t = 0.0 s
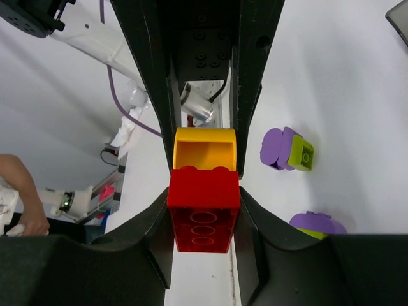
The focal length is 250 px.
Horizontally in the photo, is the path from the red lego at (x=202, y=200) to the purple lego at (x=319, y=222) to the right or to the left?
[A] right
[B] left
[A] right
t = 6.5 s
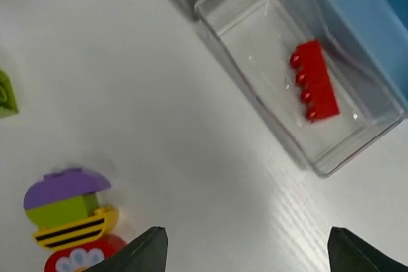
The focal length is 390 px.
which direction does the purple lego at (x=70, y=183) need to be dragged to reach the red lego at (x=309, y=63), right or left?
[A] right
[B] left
[A] right
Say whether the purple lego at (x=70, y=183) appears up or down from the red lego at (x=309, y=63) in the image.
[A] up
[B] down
[B] down
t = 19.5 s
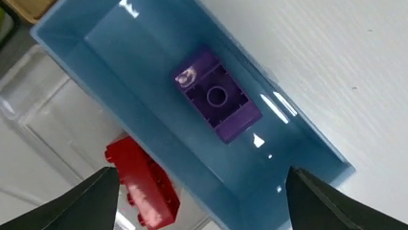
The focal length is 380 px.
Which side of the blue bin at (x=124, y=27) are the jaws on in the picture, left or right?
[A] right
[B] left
[A] right
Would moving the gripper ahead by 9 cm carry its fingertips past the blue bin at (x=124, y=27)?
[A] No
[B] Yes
[A] No
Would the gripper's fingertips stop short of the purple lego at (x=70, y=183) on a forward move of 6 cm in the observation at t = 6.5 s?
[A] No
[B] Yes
[B] Yes
